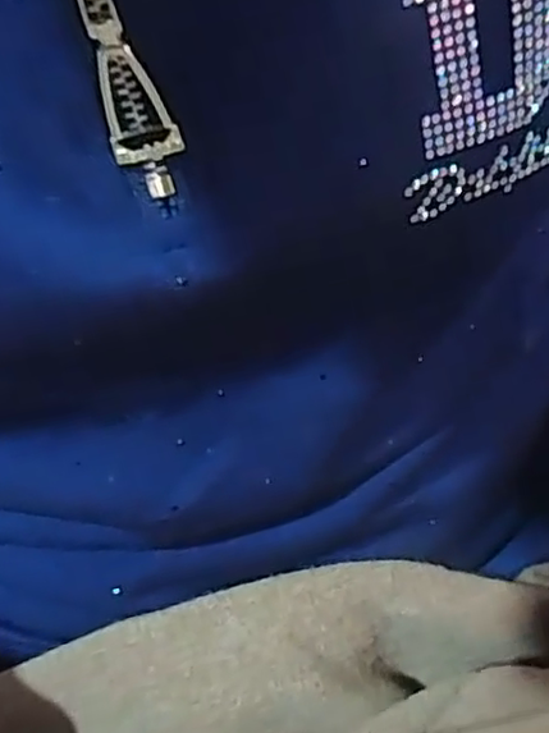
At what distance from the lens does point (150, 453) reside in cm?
24.2

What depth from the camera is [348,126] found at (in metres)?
0.18

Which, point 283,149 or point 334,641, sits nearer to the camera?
point 283,149

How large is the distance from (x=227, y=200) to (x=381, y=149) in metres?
0.04

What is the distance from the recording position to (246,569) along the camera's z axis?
0.29 meters

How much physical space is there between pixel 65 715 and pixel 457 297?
0.21m

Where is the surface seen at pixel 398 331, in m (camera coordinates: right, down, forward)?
(0.037, -0.008, 0.225)

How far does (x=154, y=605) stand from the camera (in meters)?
0.29

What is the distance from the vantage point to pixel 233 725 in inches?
10.61

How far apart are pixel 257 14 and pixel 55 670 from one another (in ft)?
0.79

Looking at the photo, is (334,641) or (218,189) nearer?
(218,189)

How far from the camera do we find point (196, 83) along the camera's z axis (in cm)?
17.2

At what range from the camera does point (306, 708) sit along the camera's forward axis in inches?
10.70

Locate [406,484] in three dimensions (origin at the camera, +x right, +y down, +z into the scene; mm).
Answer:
(51, 46, 286)

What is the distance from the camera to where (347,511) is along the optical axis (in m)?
0.28

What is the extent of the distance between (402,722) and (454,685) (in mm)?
24

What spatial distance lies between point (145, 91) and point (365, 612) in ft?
0.65

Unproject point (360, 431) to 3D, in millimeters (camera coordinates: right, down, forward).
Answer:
(29, 23, 252)

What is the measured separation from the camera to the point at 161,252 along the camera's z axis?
18.5cm
